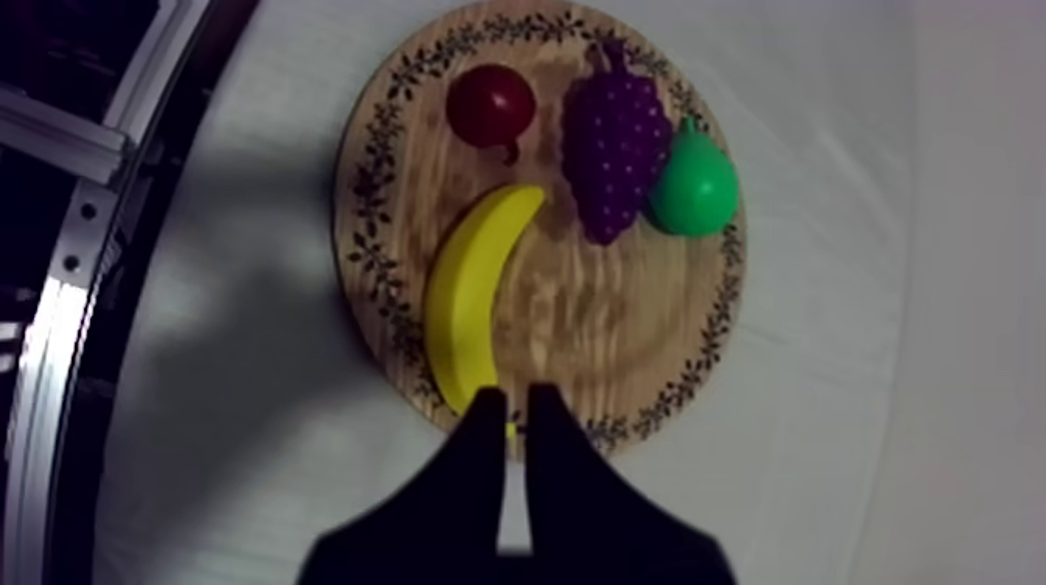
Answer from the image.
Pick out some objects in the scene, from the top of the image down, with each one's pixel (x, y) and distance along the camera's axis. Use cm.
- red toy fruit: [492, 105], 31.8 cm
- purple grape bunch: [618, 133], 34.9 cm
- green toy fruit: [696, 193], 37.4 cm
- yellow banana: [466, 274], 30.7 cm
- round wooden board: [629, 330], 40.1 cm

